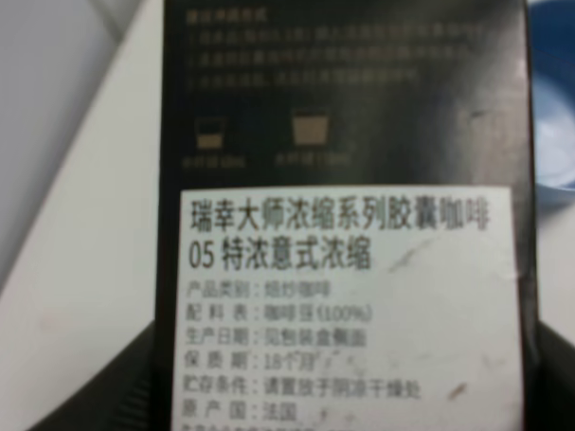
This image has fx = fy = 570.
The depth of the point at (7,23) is 13.0 in.
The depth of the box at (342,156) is 3.2 in.
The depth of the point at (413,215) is 3.2 in.
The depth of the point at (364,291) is 3.1 in.
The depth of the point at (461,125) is 3.2 in.
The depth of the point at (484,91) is 3.2 in.
